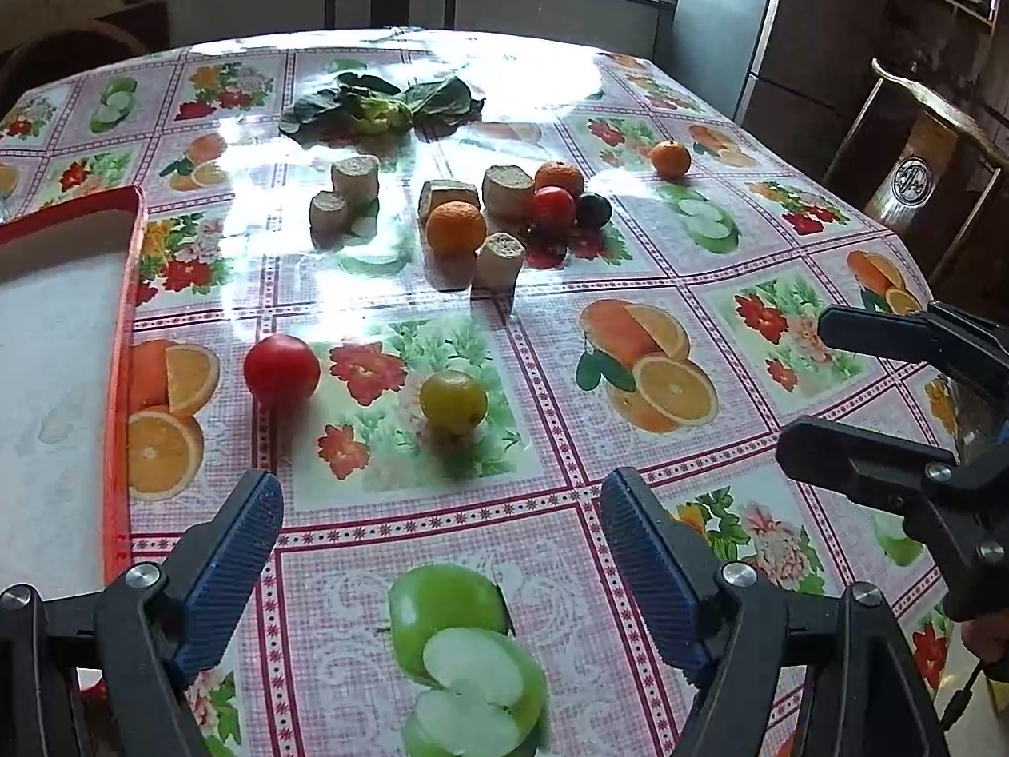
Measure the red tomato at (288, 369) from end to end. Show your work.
Physical size ≈ 3.2 cm
Endpoints: (243, 369), (320, 369)
Apparent size = 320 - 243 = 77 px
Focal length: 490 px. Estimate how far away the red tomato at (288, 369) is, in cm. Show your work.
Depth = focal length * physical size / apparent size = 490 * 3.2 / 77 = 20.4 cm
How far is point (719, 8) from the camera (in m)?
1.130
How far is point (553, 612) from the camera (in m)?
0.152
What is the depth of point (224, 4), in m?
1.178
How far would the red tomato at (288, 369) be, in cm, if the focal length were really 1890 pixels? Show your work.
Depth = focal length * physical size / apparent size = 1890 * 3.2 / 77 = 78.5 cm
